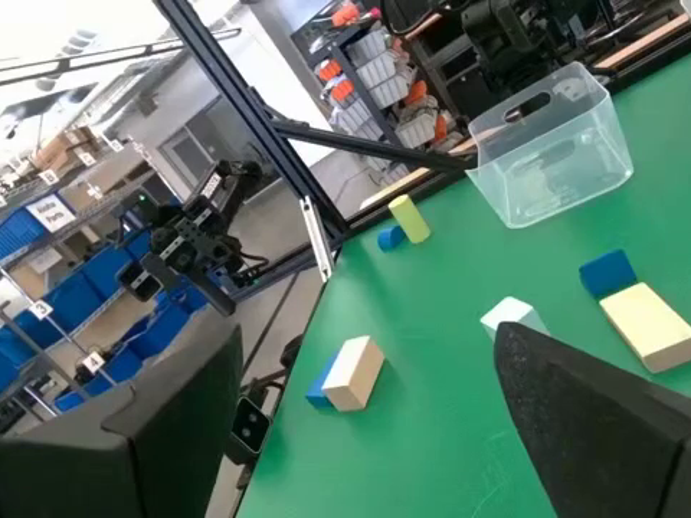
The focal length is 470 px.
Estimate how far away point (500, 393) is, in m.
0.311
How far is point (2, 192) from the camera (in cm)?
311.6
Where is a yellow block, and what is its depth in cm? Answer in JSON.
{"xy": [403, 209], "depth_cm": 58.3}
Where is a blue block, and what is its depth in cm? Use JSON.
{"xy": [609, 275], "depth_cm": 32.2}
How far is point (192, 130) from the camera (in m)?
4.369
